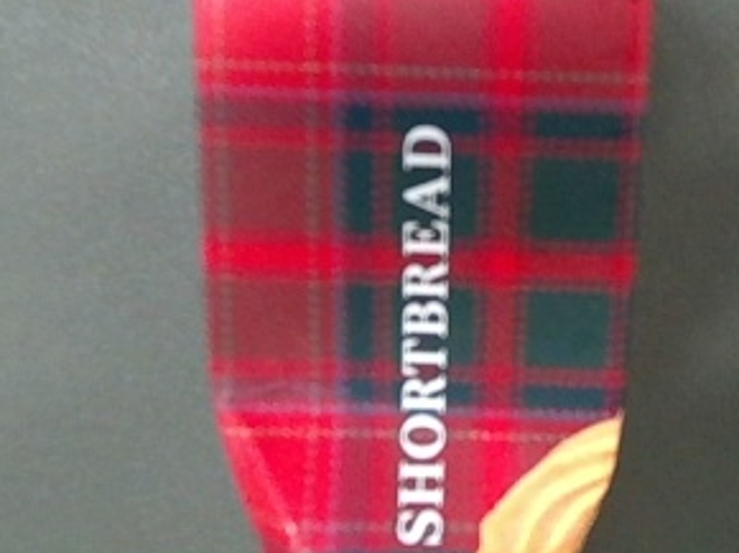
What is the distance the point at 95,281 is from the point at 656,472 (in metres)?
0.122

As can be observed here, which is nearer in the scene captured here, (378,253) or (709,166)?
(378,253)

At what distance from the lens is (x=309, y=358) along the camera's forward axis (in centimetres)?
9.2

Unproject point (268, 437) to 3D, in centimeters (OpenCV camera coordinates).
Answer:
(-0.9, 1.5, 9.5)

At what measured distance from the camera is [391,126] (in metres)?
0.086

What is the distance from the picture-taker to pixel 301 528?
96 mm

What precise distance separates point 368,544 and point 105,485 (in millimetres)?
142

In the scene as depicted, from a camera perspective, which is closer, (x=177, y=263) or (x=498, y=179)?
(x=498, y=179)

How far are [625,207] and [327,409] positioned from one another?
3.3 centimetres

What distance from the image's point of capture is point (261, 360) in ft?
0.304

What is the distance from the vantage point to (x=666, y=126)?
0.183m

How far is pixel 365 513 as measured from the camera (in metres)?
0.096

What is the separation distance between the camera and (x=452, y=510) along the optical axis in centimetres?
9.5

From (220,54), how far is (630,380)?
134 millimetres

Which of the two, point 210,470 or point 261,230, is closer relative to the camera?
point 261,230

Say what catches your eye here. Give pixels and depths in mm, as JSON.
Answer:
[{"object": "box", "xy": [434, 240], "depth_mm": 88}]

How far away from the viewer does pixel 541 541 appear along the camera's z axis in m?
0.095

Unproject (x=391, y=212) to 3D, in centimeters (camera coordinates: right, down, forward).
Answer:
(0.2, -0.6, 8.8)
